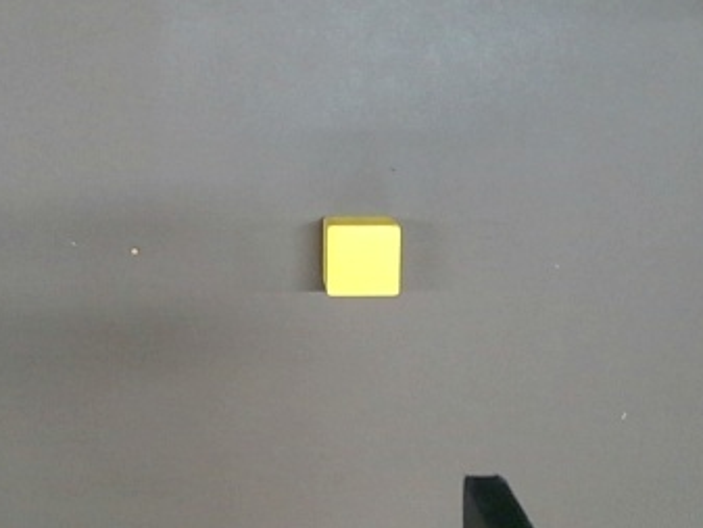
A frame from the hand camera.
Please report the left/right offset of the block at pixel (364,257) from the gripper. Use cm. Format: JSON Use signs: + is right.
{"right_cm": 7.1}

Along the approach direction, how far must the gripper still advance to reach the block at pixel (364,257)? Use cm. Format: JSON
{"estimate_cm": 38.6}

